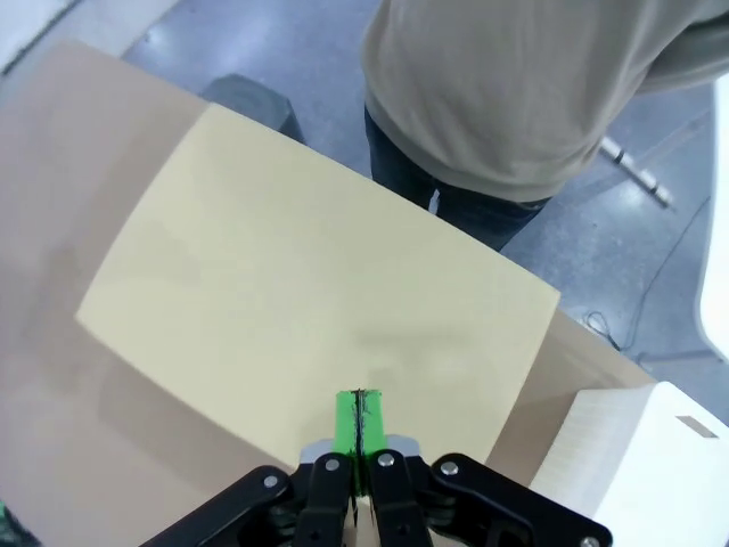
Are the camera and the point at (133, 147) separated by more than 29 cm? Yep
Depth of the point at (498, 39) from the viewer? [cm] Around 31.6 cm.
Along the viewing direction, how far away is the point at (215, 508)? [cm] Maybe 8.2 cm.
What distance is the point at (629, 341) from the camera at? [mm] About 1356 mm.
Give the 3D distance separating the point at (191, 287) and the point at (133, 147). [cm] I'd say 26.9 cm.
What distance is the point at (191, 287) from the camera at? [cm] Maybe 29.0 cm.
